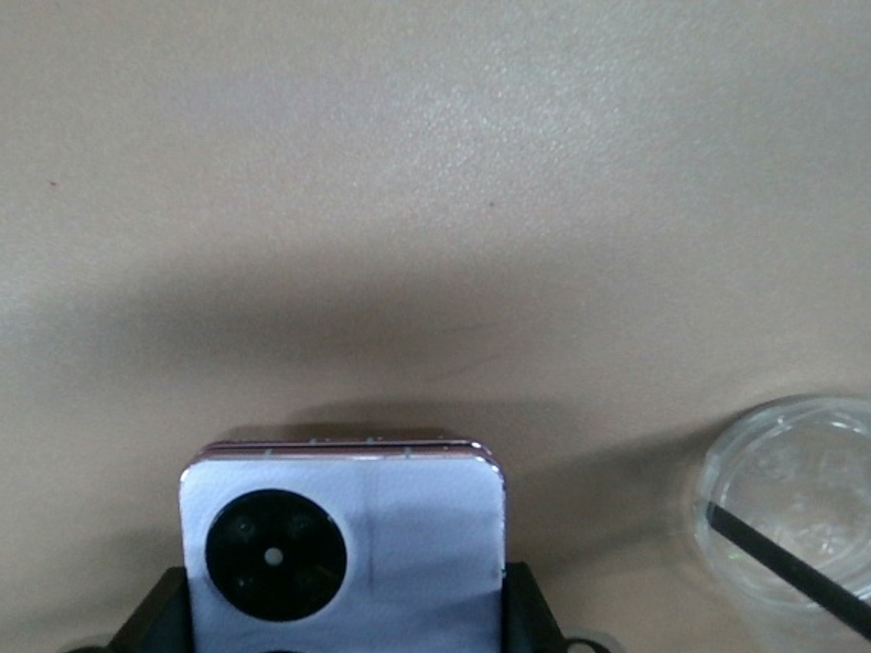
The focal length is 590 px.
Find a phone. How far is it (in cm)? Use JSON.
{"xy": [341, 547], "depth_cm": 12.6}
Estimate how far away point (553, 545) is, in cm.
16.3
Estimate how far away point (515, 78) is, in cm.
13.8
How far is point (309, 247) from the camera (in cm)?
14.9
